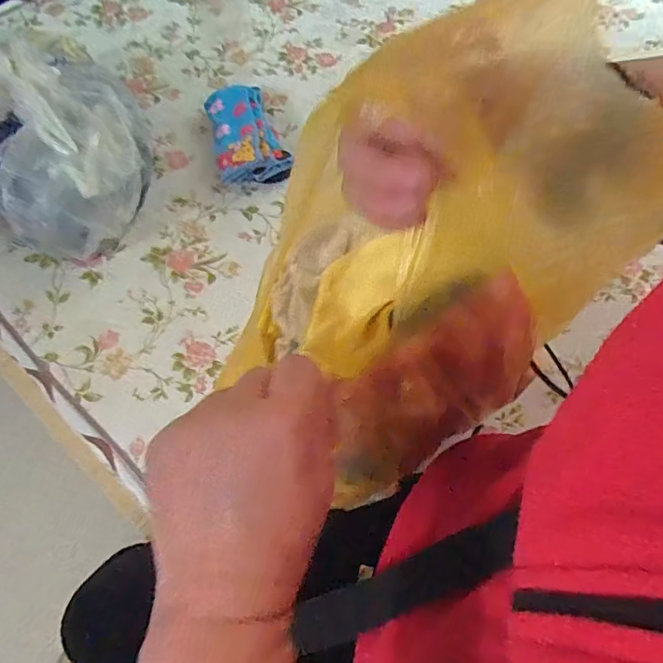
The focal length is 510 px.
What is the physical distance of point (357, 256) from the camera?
0.363 meters

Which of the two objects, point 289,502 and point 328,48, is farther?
point 328,48

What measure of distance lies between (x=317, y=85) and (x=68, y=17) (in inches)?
16.11

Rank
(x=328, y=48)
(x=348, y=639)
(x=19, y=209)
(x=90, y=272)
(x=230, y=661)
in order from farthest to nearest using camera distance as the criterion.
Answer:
(x=328, y=48) → (x=90, y=272) → (x=19, y=209) → (x=348, y=639) → (x=230, y=661)

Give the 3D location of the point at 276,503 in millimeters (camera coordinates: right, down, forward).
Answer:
(-22, 69, 206)

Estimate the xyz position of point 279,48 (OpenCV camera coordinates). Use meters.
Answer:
(-0.084, -0.463, 0.840)

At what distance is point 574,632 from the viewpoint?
0.154 meters

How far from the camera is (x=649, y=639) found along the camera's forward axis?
135 millimetres

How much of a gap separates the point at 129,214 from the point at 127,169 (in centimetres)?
5.0

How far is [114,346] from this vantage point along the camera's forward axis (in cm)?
58.5

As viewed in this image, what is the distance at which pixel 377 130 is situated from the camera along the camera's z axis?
22.9 centimetres

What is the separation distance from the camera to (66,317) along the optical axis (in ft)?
1.949

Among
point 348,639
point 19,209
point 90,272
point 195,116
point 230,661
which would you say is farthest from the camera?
point 195,116

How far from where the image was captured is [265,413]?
0.217m

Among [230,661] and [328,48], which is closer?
[230,661]

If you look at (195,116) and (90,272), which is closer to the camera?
(90,272)

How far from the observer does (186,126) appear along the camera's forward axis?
0.750m

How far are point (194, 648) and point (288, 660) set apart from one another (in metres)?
0.036

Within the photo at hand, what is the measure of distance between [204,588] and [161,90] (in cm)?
76.8

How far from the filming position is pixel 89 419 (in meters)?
0.548

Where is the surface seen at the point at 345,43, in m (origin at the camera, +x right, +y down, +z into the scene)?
(0.023, -0.477, 0.850)

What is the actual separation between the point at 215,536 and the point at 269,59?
0.807m

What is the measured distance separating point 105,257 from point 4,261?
116mm
